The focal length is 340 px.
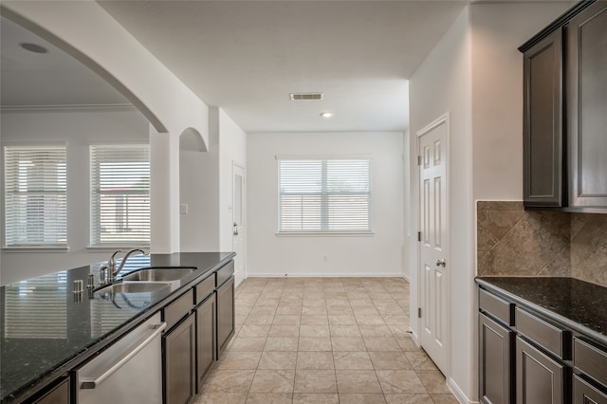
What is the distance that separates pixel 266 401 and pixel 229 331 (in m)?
0.92

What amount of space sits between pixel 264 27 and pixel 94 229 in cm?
410

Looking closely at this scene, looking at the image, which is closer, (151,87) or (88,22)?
(88,22)

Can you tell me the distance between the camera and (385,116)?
17.5 ft

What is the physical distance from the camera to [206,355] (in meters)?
2.56

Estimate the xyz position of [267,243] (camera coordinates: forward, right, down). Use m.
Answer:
(6.56, -0.69, 0.80)

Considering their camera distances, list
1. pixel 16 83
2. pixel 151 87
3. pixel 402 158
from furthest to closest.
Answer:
pixel 402 158 > pixel 16 83 > pixel 151 87

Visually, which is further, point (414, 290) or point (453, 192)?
point (414, 290)

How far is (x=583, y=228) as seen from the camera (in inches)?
84.7

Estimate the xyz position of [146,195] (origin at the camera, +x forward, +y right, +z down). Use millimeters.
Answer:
(5094, -2370, -93)

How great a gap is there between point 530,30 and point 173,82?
10.2ft

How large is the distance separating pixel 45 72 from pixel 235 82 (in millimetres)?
1979

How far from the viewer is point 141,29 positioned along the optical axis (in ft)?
8.46

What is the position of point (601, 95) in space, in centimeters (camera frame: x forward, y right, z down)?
(166, 147, -52)

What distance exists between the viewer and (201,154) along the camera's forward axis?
4723mm

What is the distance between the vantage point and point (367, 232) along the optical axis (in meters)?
6.49

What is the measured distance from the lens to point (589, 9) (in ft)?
5.66

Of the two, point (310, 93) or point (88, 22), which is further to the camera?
point (310, 93)

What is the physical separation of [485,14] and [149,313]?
108 inches

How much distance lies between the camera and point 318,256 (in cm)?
655

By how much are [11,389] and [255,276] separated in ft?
18.7

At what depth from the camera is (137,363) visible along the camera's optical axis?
1.56m

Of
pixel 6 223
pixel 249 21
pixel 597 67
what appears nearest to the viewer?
pixel 597 67
